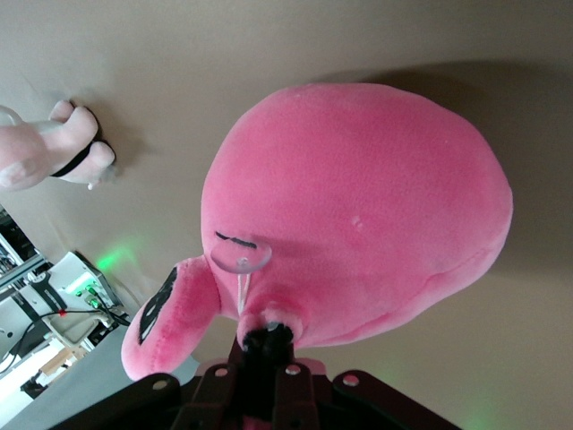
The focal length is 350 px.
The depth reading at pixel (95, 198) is twenty-eight inches.
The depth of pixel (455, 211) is six inches.
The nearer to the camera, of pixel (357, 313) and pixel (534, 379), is pixel (357, 313).
